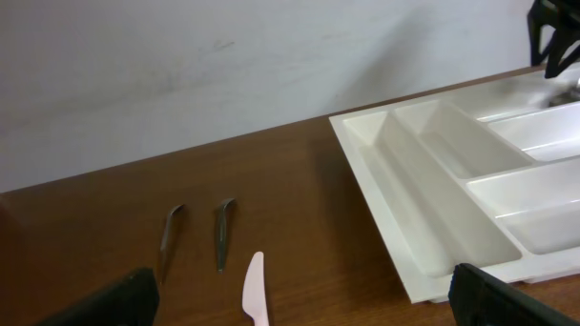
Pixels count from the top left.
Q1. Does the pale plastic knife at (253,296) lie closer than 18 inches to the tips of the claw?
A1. yes

